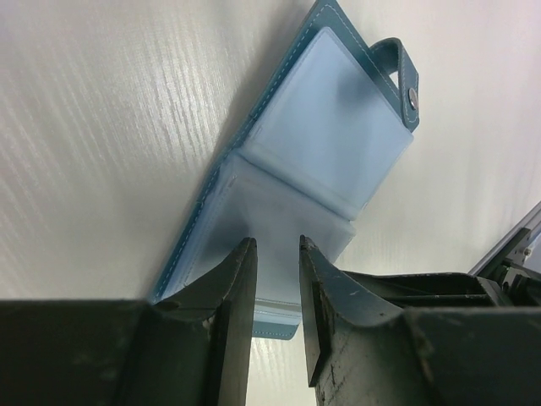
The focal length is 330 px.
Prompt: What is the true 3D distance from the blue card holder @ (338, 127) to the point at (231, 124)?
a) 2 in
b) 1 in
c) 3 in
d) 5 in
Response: a

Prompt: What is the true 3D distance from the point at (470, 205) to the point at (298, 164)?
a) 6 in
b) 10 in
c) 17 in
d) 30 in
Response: b

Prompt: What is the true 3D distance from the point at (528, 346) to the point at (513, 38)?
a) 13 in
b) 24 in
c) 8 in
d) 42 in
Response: a

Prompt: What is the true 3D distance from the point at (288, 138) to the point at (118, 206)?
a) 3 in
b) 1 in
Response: a

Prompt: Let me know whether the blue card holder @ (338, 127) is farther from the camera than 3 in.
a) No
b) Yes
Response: b

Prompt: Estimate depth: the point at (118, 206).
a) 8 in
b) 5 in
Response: b

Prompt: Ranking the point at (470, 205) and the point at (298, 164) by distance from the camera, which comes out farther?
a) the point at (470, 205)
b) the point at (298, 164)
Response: a

